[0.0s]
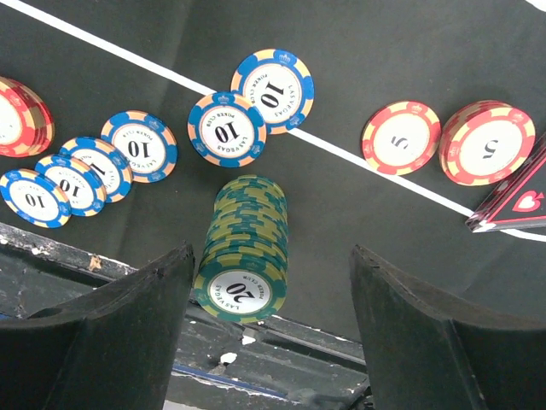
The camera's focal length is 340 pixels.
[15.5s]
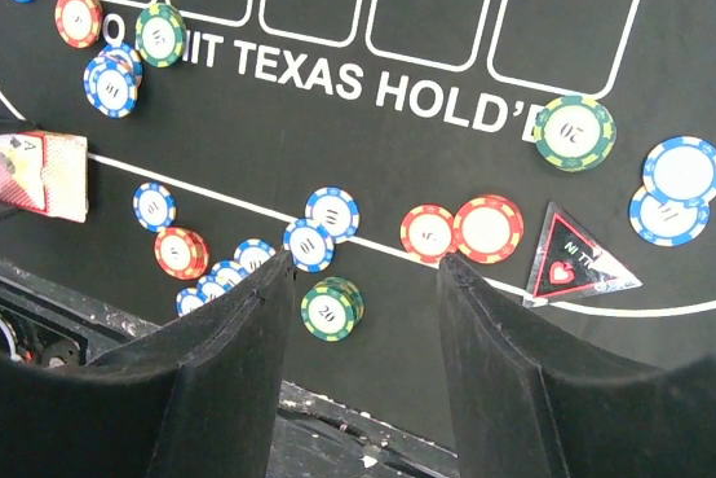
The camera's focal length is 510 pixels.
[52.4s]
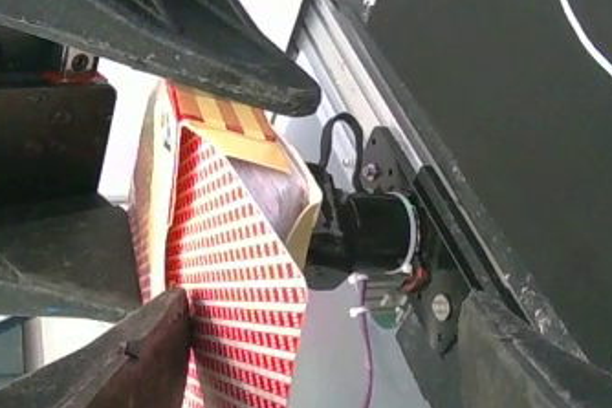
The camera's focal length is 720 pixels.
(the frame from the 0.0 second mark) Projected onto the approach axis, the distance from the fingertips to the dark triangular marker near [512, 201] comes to 0.042 meters.
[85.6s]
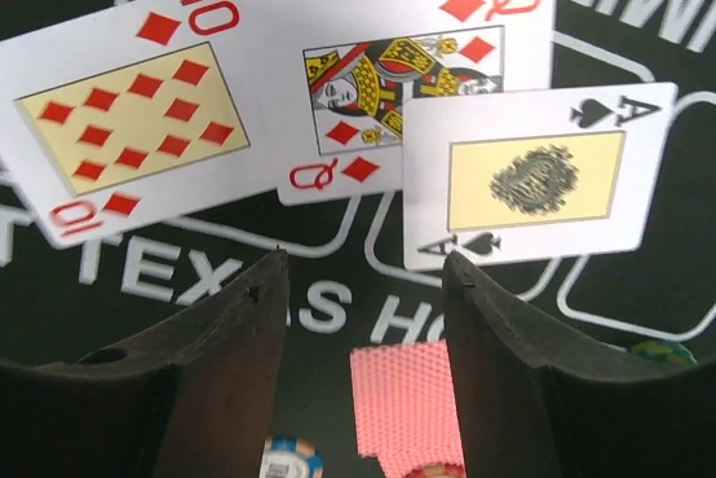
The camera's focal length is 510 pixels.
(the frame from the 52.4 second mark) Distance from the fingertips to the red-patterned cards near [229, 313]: 0.026 meters.
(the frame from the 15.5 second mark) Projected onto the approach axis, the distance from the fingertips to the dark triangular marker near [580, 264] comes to 0.084 meters.
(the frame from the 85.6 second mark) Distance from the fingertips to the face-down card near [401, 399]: 0.091 meters.
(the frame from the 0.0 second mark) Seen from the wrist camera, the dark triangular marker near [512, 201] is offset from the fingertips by 0.135 meters right.
